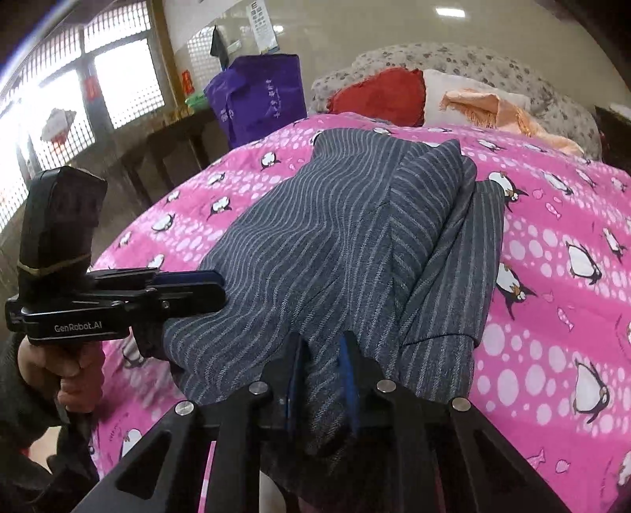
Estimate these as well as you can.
Operator: the camera and the sleeve at column 453, row 284 less than 300 mm apart? Yes or no?
Robot: yes
Operator: the camera and point column 459, row 95 less than 200 mm apart? Yes or no?
Robot: no
Operator: the camera and point column 148, row 148 less than 800 mm apart? Yes or no?
Robot: no
